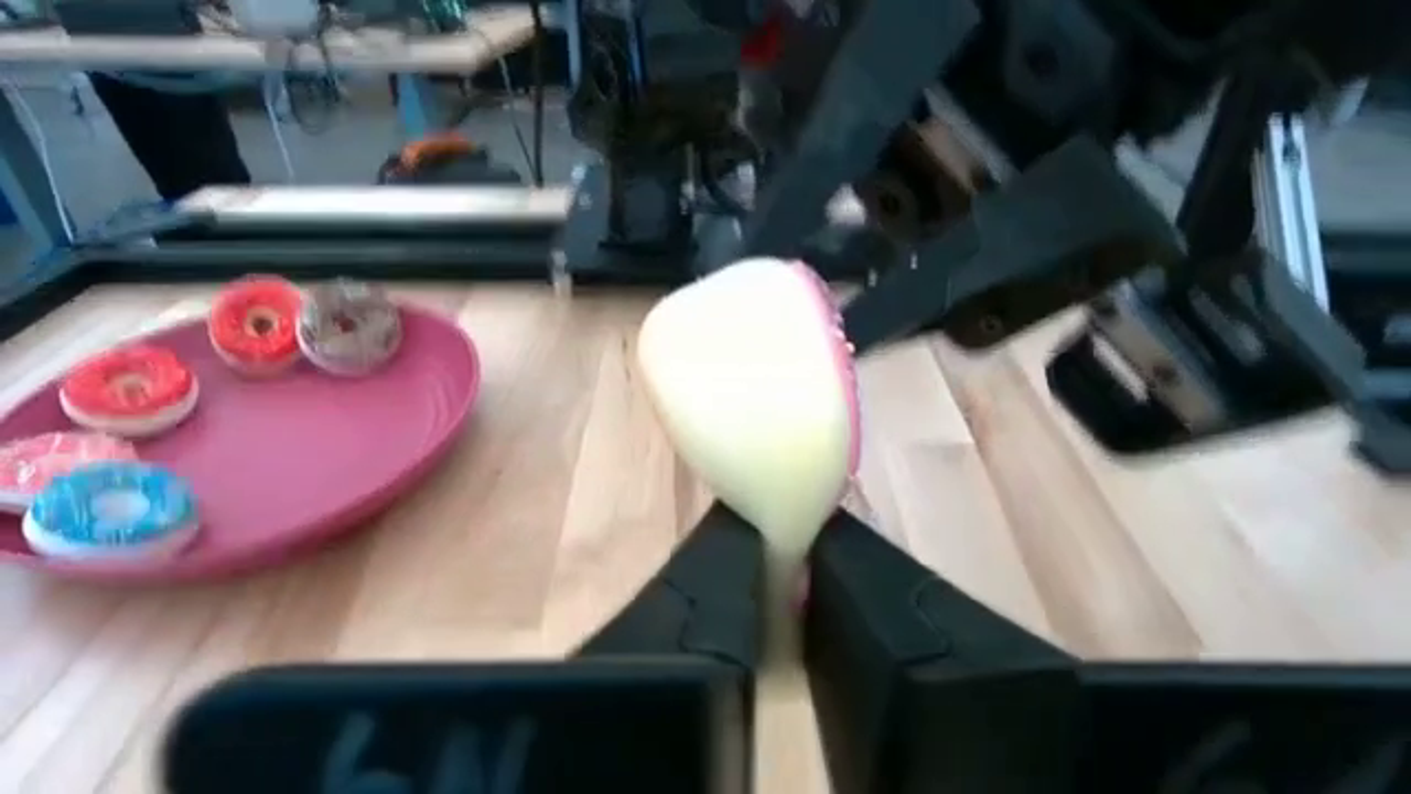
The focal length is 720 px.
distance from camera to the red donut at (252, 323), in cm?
36.7 cm
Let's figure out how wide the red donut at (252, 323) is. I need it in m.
0.042 m
